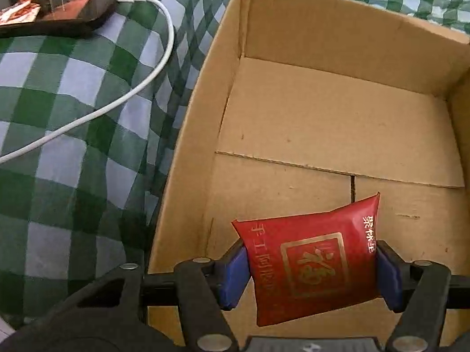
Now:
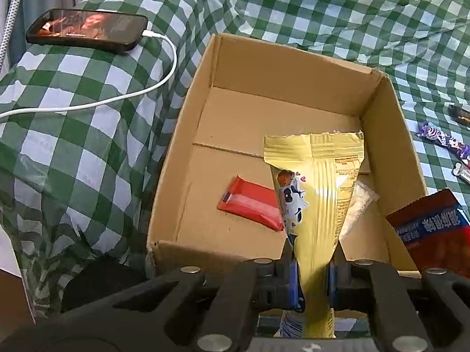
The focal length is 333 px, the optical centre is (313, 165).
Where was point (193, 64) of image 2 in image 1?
[217, 22]
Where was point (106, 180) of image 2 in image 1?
[78, 256]
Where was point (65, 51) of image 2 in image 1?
[6, 48]
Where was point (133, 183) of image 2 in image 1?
[127, 230]
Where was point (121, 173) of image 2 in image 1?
[103, 228]
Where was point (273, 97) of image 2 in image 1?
[330, 70]
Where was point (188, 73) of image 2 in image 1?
[210, 35]
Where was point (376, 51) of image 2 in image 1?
[453, 4]
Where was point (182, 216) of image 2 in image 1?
hidden
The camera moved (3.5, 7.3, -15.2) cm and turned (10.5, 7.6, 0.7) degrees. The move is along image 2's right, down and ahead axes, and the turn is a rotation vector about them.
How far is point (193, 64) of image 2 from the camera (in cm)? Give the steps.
Match in image 1: (217, 22)
Lens distortion: too large to triangulate
Depth ≈ 57.2 cm
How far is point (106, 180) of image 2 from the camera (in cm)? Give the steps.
Match in image 1: (78, 256)
Lens distortion: too large to triangulate
Depth ≈ 28.7 cm
